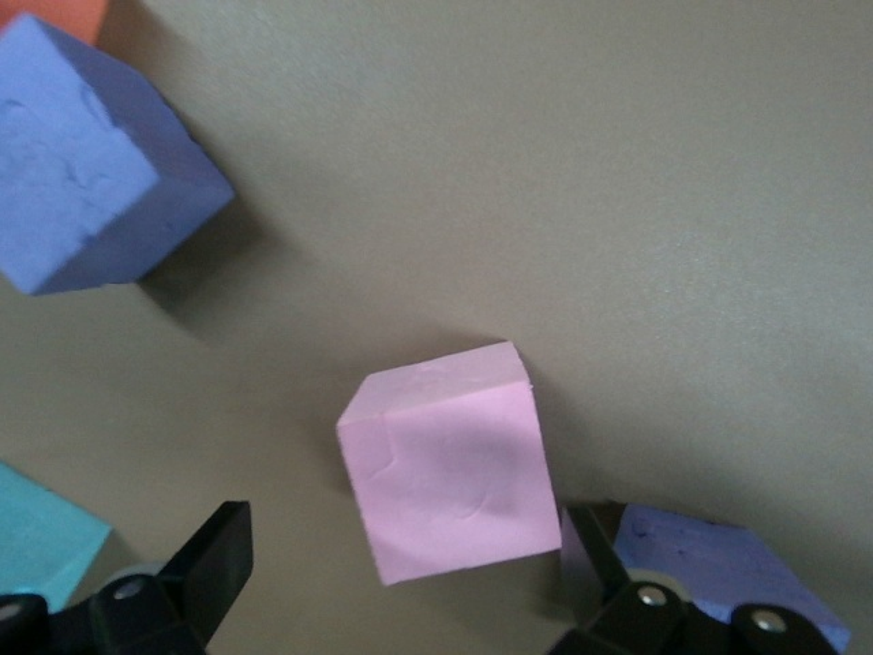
- Is the pink block located at (x=441, y=440) too wide to go between the gripper's fingers at their full opening of 40 millimeters? (Y/N)
- Y.
- Which direction on screen, down or up, brings the pink block located at (x=441, y=440) to the purple block located at (x=107, y=183)?
- Up.
- what move in the camera's directions, left/right, up/down and forward/back, gets the light blue block located at (x=52, y=539) to where the pink block located at (x=441, y=440) is?
- Right: 164 millimeters, up: 54 millimeters, back: 57 millimeters.
- Measured against the pink block located at (x=441, y=440), does the purple block located at (x=107, y=183) sit left or right in the frame?
- Left.
